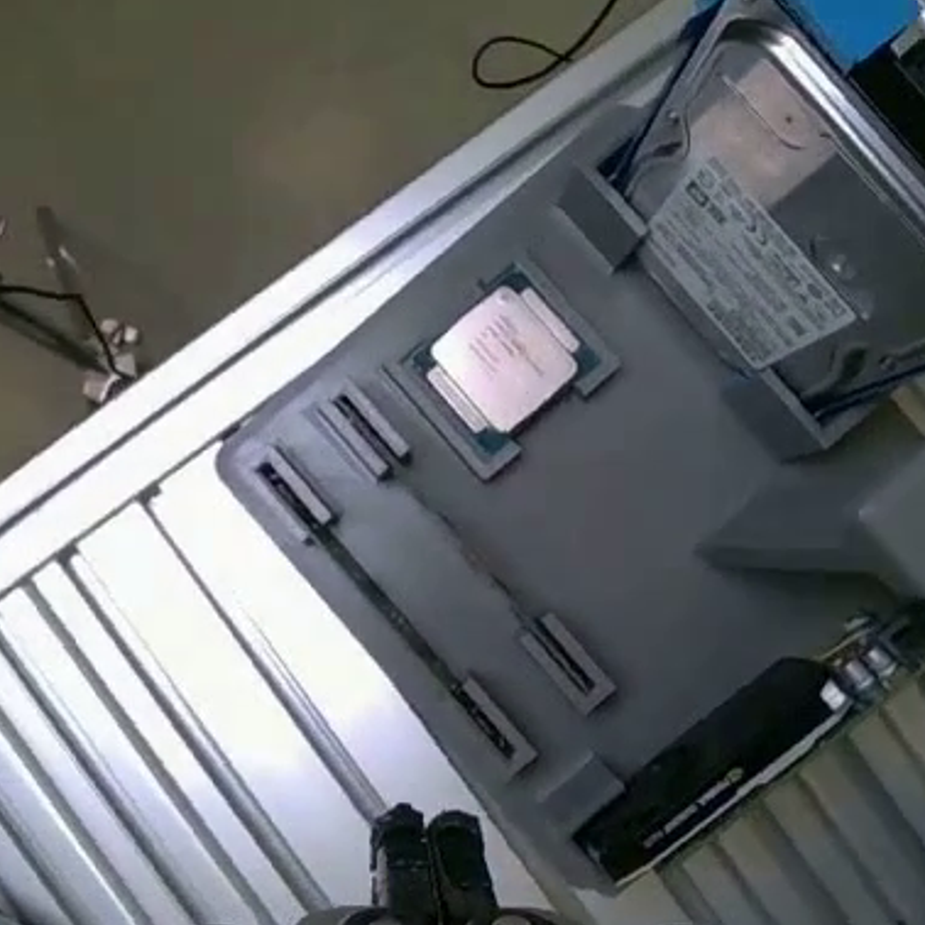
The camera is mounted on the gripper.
Tell which is farther away: the hard drive or the processor. -> processor
teleop here, will the processor fit between the pads at 8 cm open? Return a boolean. -> true
Depth of the grey parts tray from the viewer in cm? -> 34.9
distance from the hard drive at column 816, row 214 to the processor at column 502, row 360 in cm? -> 12.0
